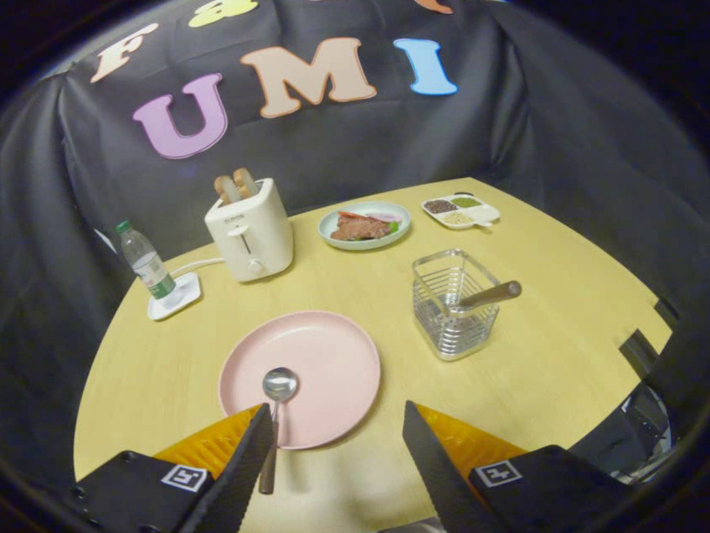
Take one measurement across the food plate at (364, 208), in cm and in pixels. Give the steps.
Actual span ≈ 20.9 cm
Opposite edges: (319, 233), (410, 218)
Apparent span = √((410 − 319)² + (233 − 218)²) = 92 px
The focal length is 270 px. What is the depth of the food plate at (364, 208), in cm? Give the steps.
Depth = focal length × actual span / apparent span = 270 × 20.9 / 92 = 61.3 cm
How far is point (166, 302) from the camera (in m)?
0.510
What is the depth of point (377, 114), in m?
0.621
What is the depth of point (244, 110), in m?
0.547
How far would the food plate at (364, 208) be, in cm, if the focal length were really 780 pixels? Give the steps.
Depth = focal length × actual span / apparent span = 780 × 20.9 / 92 = 177.2 cm
